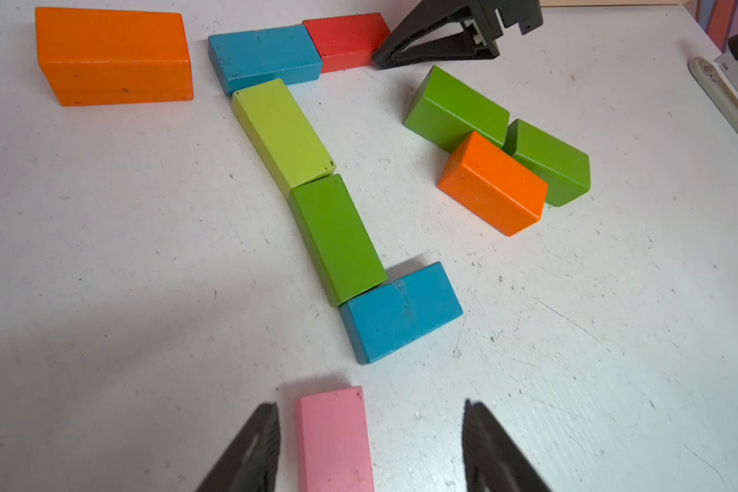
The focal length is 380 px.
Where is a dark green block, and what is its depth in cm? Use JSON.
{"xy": [337, 236], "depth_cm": 19.1}
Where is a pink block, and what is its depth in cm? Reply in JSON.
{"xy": [334, 468], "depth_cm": 15.3}
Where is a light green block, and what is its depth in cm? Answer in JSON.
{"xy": [283, 134], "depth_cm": 20.2}
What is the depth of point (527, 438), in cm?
20.2
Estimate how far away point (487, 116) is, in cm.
24.1
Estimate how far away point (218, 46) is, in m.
0.208
